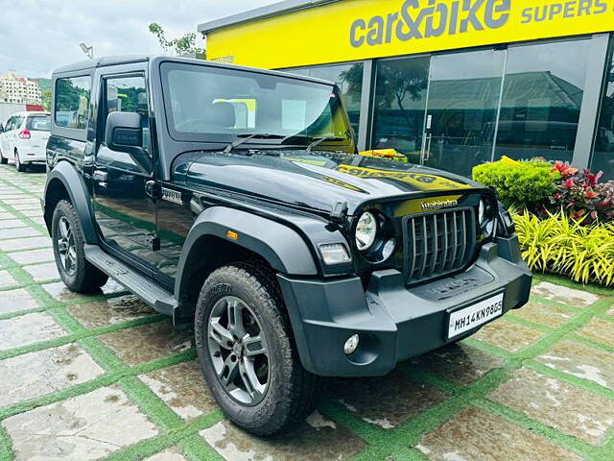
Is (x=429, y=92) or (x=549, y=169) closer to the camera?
(x=549, y=169)

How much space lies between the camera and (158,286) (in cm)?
299

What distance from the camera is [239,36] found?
524 inches

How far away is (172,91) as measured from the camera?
2885 millimetres

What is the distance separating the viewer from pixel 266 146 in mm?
3102

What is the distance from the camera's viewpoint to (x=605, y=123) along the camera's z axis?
7070 millimetres

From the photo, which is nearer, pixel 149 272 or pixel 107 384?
pixel 107 384

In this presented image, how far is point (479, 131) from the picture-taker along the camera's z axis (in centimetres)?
852

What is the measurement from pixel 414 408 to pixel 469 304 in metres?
0.73

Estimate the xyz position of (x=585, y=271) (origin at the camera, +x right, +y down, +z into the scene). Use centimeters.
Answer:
(283, 41, 480)

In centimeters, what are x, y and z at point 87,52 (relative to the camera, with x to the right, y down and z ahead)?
(-745, -605, 1609)

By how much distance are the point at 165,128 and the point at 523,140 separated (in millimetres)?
6864

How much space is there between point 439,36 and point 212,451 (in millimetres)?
8366

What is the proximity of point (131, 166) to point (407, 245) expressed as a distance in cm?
192

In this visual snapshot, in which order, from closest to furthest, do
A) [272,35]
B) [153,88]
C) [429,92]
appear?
[153,88], [429,92], [272,35]

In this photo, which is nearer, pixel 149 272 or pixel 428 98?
pixel 149 272

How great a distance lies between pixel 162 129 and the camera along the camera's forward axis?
280cm

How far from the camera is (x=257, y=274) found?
2.12m

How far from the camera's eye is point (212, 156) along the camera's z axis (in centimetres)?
279

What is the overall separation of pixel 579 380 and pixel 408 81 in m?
7.63

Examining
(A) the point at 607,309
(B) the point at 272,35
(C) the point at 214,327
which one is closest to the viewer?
(C) the point at 214,327

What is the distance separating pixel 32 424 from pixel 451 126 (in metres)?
8.25

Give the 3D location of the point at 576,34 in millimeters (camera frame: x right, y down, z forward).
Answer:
(3949, -2879, 6949)
